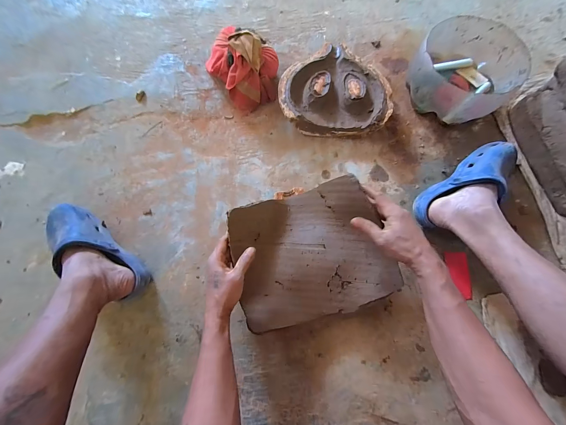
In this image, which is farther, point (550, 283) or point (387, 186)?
point (387, 186)

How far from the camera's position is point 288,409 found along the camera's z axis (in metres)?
0.47

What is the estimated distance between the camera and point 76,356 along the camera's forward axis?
0.34 m

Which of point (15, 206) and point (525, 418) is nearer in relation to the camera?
point (525, 418)

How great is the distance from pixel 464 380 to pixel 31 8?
1316 mm

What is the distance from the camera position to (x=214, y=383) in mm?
324

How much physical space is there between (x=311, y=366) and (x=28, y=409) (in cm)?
41.5

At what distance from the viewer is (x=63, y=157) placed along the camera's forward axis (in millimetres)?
598

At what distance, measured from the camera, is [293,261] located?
0.48 metres

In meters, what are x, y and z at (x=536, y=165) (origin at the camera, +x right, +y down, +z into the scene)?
(0.604, -0.111, 0.575)

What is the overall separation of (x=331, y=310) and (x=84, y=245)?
0.48m

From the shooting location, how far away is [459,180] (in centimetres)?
50.3

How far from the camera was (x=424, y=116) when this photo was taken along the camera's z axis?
641 mm

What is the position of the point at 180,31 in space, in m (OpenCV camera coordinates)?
(-0.301, -0.531, 0.707)

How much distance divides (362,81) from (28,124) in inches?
33.86

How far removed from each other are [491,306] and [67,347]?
75.9cm

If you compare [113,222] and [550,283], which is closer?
[550,283]

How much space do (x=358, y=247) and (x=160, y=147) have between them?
1.782ft

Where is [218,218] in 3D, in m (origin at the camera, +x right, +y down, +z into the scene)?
(-0.152, 0.013, 0.569)

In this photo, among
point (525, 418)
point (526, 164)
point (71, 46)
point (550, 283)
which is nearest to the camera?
point (525, 418)

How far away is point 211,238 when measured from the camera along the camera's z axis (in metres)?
0.55

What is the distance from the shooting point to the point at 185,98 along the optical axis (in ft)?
2.15

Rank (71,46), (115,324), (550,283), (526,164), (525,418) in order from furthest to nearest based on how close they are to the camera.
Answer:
(71,46), (526,164), (115,324), (550,283), (525,418)
